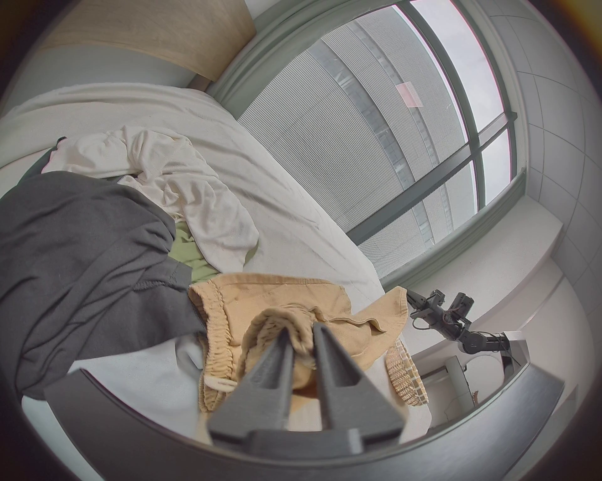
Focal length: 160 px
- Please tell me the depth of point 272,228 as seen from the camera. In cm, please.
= 41.8
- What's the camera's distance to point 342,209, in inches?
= 54.2
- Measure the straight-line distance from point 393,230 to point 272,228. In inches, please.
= 54.8
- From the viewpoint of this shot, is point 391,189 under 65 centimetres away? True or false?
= false
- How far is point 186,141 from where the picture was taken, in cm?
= 21.0
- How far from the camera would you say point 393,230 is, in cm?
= 142.2
